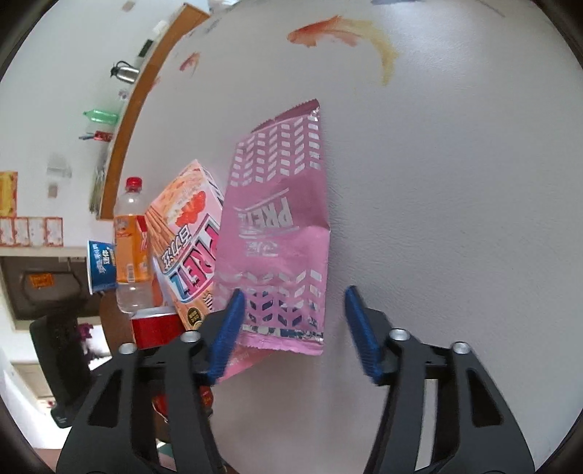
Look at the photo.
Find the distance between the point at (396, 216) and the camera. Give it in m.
0.149 m

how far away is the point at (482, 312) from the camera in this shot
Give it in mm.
110 mm

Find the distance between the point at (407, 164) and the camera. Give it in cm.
14.3 cm

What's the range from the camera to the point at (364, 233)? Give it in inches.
6.4 in

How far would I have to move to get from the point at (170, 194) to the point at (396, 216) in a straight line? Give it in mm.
217 mm

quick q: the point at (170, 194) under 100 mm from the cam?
no

